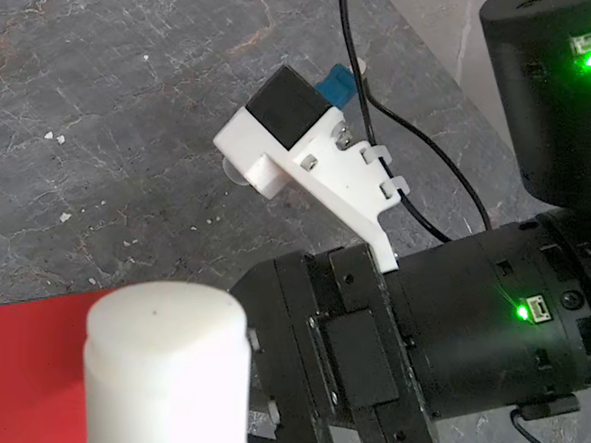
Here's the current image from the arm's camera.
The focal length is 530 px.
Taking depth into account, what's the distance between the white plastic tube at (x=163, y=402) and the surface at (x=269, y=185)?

Approx. 6.8 in.

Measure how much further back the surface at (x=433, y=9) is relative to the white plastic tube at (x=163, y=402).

Approx. 24.5 in.

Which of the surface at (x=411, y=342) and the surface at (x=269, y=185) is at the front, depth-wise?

The surface at (x=411, y=342).

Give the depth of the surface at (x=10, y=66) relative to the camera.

Approx. 11.9 in.

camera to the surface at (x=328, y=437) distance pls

Approx. 6.4 in.

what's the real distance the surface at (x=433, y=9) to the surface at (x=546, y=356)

Approx. 22.5 in.

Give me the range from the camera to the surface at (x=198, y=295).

Approx. 3.0 in.

